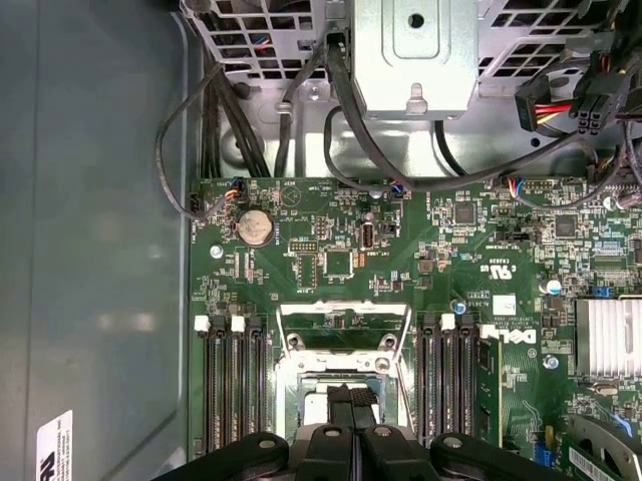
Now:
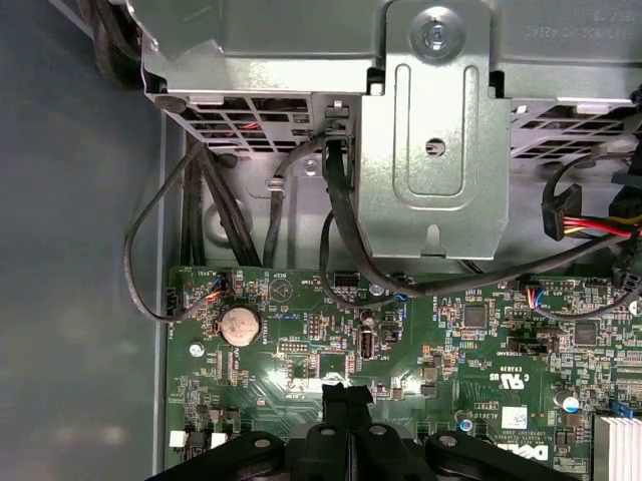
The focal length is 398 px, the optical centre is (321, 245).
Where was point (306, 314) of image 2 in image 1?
[313, 216]
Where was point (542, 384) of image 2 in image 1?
[528, 274]
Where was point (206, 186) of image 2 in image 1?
[222, 113]
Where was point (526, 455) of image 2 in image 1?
[515, 339]
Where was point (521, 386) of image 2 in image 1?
[509, 276]
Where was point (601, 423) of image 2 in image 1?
[582, 304]
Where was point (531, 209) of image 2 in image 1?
[512, 123]
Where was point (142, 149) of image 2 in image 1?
[169, 67]
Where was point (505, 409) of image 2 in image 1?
[495, 297]
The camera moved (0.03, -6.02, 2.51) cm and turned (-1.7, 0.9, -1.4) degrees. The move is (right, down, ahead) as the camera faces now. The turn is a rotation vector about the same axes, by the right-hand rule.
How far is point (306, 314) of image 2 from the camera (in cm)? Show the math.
Same point in image 1: (313, 216)
Lens distortion: small
Without the rotation = (313, 216) rotated by (1.7, -0.9, 1.4) degrees = (308, 204)
Parallax in y = 204 − 314 = -110 px
Pixels from centre = 204 − 245 = -41 px
Depth = (focal length × move down − pixels from centre × move ahead) / parallax = (398 × (-6.02) − (-41) × 2.51) / (-110) = (-2395.96 − (-102.91)) / (-110) = -2293.05 / (-110) = 20.8 cm
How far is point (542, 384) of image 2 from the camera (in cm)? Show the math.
Same point in image 1: (528, 274)
Lens distortion: small
Without the rotation = (528, 274) rotated by (1.7, -0.9, 1.4) degrees = (519, 267)
Parallax in y = 267 − 384 = -117 px
Pixels from centre = 267 − 245 = 22 px
Depth = (focal length × move down − pixels from centre × move ahead) / parallax = (398 × (-6.02) − 22 × 2.51) / (-117) = (-2395.96 − 55.22) / (-117) = -2451.18 / (-117) = 21.0 cm
